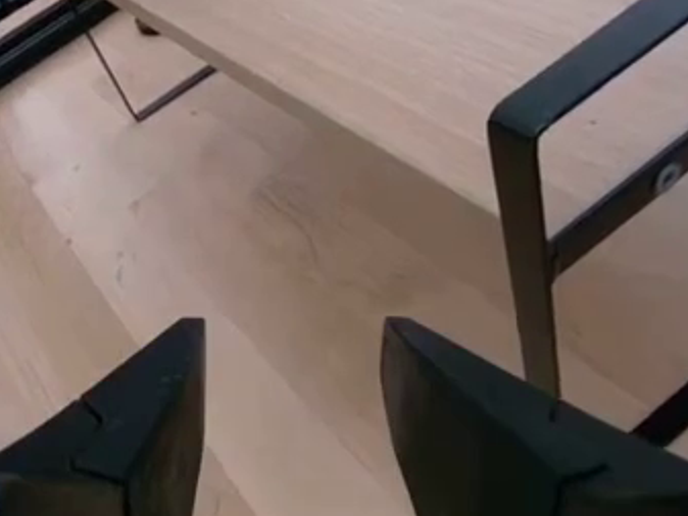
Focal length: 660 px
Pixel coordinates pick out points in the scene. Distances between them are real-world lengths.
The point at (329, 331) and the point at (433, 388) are 240 millimetres apart.
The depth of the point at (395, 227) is 360 millimetres.
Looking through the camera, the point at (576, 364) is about 286 millimetres away.
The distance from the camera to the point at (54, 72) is 614 millimetres.
